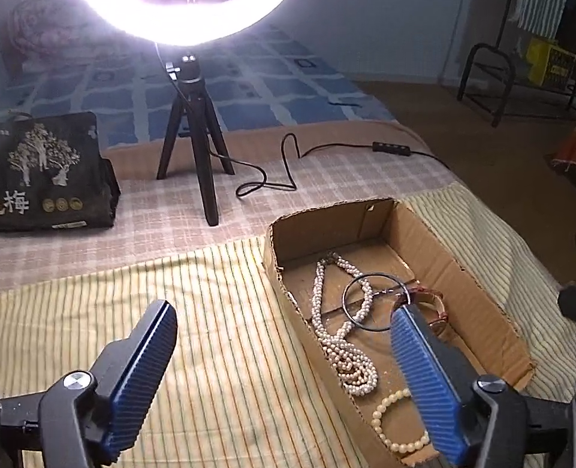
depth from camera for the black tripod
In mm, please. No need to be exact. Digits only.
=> 427
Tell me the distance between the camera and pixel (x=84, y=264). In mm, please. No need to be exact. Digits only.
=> 381
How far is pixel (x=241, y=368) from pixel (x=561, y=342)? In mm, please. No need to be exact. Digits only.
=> 385
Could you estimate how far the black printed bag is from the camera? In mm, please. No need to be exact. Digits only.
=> 361
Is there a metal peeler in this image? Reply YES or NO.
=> NO.
